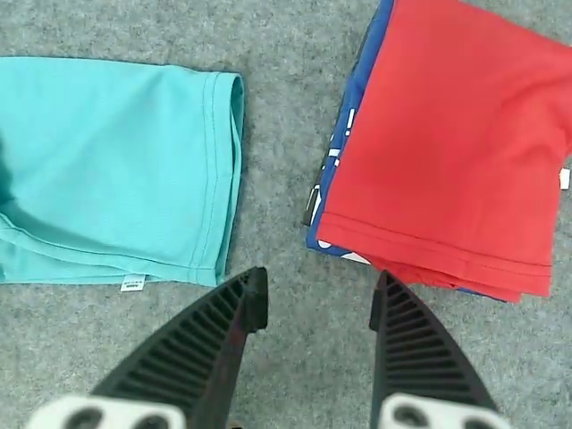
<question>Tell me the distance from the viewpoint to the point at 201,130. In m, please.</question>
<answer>0.271 m</answer>
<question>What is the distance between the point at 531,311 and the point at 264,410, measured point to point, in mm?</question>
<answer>212 mm</answer>
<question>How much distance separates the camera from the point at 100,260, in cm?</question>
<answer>27.1 cm</answer>
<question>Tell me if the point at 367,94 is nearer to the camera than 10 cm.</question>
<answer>no</answer>
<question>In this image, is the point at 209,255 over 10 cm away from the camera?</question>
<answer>yes</answer>
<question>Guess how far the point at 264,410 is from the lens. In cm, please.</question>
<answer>28.4 cm</answer>
